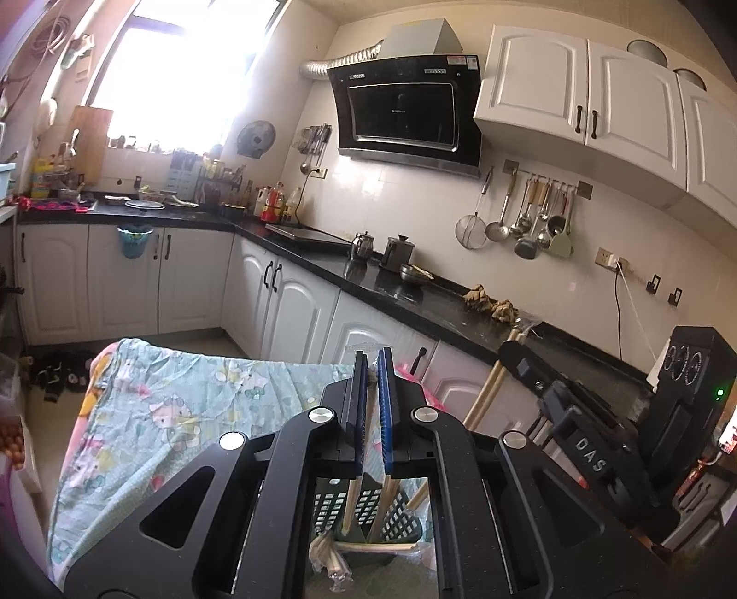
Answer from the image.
Of the teal cartoon-print cloth located at column 184, row 415 and the surface at column 274, row 180, nearest the camera position is the teal cartoon-print cloth located at column 184, row 415.
The camera depth at the black slotted utensil basket located at column 406, row 521 is 25 cm.
The distance from the camera to the surface at column 181, row 439 is 34 cm.
In the depth comparison of the rail located at column 550, row 179 and the surface at column 295, row 471, the closer one is the surface at column 295, row 471.
The depth of the surface at column 386, row 164 is 151 cm.
